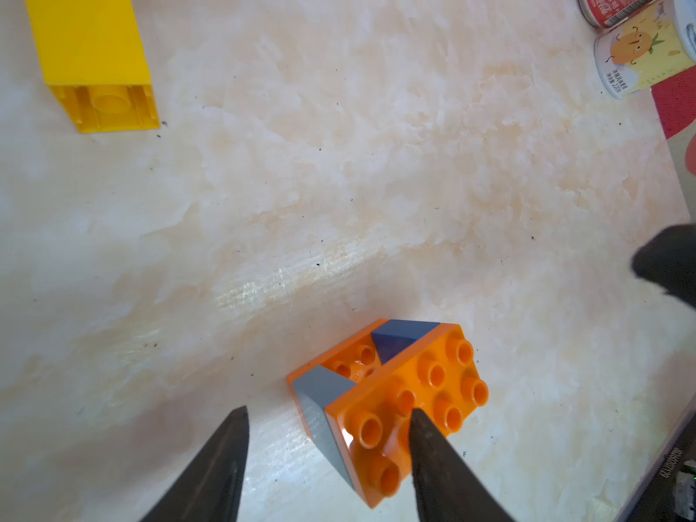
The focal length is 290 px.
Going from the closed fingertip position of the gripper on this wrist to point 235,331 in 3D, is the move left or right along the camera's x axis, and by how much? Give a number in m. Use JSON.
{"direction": "left", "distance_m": 0.048}

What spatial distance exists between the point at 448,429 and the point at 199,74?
0.188 m

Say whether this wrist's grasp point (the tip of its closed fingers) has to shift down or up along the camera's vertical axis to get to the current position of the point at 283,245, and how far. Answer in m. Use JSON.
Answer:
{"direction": "up", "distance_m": 0.056}

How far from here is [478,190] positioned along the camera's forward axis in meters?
0.232

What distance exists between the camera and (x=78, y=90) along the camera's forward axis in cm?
10.0

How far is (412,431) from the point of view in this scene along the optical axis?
94 mm

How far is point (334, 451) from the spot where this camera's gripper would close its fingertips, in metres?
0.023

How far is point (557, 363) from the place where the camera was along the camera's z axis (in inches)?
9.85

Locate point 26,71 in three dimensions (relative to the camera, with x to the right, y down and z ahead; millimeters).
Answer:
(-132, -73, 109)

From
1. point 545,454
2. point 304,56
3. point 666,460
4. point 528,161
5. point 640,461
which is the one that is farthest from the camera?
point 666,460

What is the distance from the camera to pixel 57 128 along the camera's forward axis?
11.2 centimetres

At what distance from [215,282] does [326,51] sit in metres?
0.149

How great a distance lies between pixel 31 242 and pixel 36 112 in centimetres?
5.0

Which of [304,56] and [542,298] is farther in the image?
[542,298]

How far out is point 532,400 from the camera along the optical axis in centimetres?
23.0

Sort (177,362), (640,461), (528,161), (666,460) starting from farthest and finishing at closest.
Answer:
(666,460) → (640,461) → (528,161) → (177,362)

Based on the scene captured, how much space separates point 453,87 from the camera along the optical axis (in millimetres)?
233

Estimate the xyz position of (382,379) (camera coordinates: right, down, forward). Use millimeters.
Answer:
(12, 39, 105)

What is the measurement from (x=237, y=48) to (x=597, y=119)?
382 mm

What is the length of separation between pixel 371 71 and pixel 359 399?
0.189 metres

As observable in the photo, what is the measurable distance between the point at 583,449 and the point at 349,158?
285 millimetres

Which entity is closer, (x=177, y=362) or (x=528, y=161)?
(x=177, y=362)

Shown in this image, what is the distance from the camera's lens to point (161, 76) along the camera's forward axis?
13.4cm

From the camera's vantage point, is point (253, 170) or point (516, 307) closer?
point (253, 170)

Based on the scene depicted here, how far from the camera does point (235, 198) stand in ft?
0.473

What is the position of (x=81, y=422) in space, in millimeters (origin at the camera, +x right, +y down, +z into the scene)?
(-104, 59, 107)

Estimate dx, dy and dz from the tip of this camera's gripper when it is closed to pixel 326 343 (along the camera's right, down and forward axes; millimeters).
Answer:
(-5, -7, 62)
